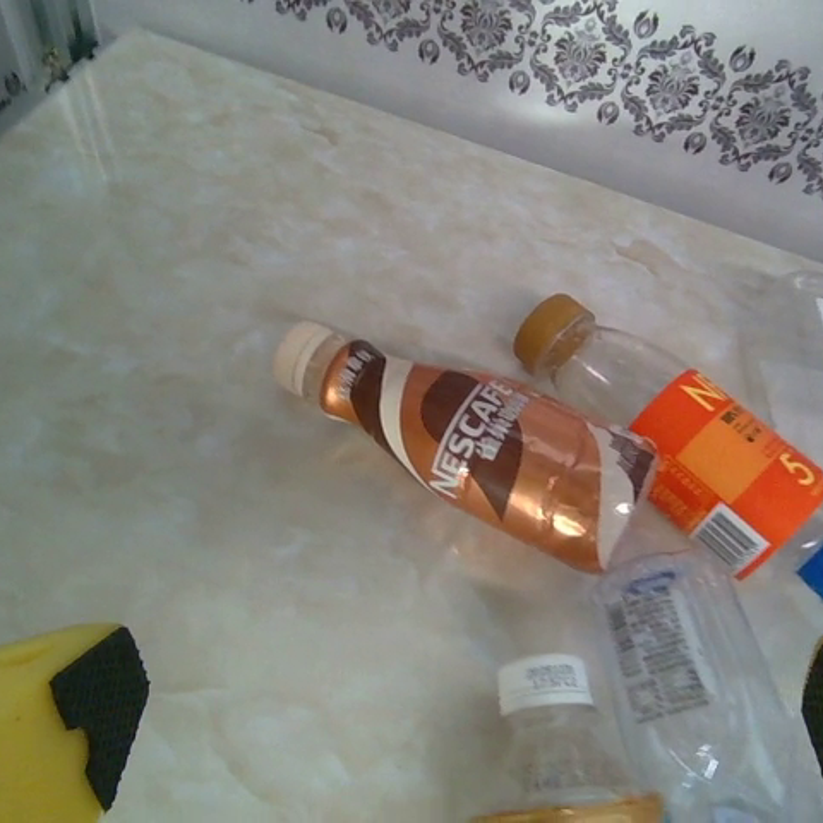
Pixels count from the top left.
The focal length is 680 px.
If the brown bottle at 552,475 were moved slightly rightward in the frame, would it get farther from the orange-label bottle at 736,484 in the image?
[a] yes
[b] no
[b]
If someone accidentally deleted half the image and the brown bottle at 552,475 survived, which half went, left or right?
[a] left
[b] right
[a]
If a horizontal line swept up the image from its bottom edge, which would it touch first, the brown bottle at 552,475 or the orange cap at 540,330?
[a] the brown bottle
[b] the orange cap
[a]
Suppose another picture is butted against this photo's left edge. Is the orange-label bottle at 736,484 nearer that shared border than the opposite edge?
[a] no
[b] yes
[a]
